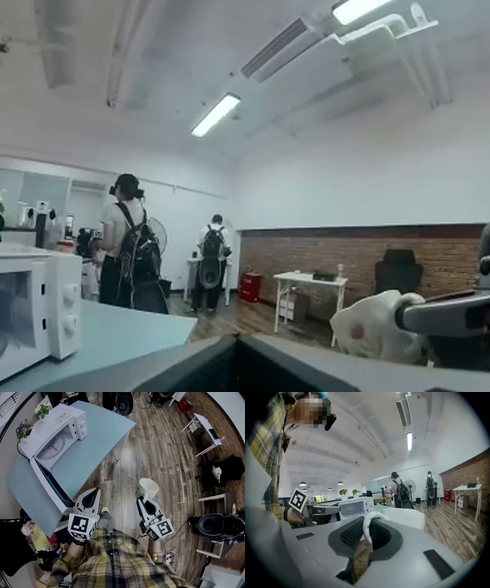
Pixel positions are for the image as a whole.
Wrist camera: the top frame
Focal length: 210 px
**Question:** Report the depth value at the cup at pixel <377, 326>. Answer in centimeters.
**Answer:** It's about 17.6 centimeters away.

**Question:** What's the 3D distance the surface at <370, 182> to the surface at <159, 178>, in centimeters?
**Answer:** My estimate is 353.6 centimeters.

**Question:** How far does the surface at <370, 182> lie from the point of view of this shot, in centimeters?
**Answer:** Close to 251.2 centimeters.

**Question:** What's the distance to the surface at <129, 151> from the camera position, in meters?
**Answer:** About 3.572 meters from the camera.

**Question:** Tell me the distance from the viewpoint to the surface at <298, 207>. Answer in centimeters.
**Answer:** About 332.2 centimeters.

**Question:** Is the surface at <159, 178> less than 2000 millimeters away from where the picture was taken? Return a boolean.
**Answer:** False

